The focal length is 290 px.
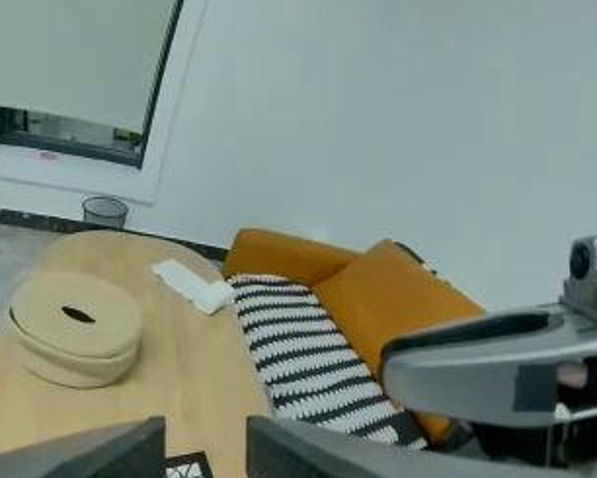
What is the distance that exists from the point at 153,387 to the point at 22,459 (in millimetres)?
432

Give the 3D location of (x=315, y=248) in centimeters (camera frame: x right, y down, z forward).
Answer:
(6.0, 3.5, 108.4)

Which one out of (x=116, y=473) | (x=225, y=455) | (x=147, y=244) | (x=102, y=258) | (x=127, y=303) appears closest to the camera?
(x=116, y=473)

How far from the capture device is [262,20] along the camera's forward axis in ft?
4.174

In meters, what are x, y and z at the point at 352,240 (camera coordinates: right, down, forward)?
(0.282, 0.009, 1.607)

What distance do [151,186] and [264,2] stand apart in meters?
1.075

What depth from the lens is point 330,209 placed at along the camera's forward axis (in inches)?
71.20

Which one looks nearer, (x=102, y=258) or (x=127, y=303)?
(x=127, y=303)

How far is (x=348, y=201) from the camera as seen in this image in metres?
1.665

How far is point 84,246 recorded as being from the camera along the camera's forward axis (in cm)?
62.6

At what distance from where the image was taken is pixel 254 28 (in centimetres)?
127.6

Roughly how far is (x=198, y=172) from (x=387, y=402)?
1312 millimetres

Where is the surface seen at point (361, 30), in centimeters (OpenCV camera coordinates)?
(37.9, -107.1, 143.9)

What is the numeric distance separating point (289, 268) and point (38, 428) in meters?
0.881

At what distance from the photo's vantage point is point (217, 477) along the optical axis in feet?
1.073

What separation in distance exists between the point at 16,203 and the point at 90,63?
2.767ft

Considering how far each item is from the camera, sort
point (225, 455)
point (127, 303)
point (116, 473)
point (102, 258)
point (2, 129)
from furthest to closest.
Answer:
1. point (2, 129)
2. point (102, 258)
3. point (127, 303)
4. point (225, 455)
5. point (116, 473)

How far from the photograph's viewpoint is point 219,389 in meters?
0.467

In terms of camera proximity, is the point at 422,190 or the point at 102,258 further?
the point at 422,190

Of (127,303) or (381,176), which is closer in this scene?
(127,303)

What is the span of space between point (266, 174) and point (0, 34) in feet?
5.324

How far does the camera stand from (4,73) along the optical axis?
938 millimetres

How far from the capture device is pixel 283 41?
1347 millimetres
